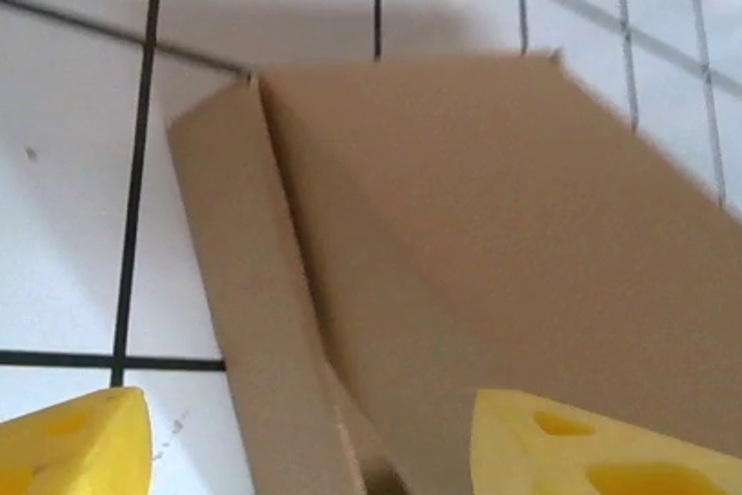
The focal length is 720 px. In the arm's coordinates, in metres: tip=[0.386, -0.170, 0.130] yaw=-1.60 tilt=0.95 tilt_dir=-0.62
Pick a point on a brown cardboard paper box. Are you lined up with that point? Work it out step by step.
Brown cardboard paper box: at (490, 237)
Spot straight below the gripper: (14, 394)
Offset right in the picture ≈ 0.087 m
Offset up in the picture ≈ 0.040 m
Picture right, in the arm's axes = (cos(yaw), sin(yaw)) = (cos(-1.60), sin(-1.60)) = (-0.029, -1.000)
Picture up, in the arm's axes = (-sin(yaw), cos(yaw)) = (1.000, -0.029)
Move = offset right × picture right + offset up × picture up = 0.087 × (-0.029, -1.000) + 0.040 × (1.000, -0.029) = (0.037, -0.088) m
Goal = tip + move = (0.386, -0.170) + (0.037, -0.088) = (0.423, -0.258) m
Distance to move = √(0.037² + (-0.088)²) = 0.095 m
Lined up (within 0.02 m)? 0.095 ≥ 0.02, so no
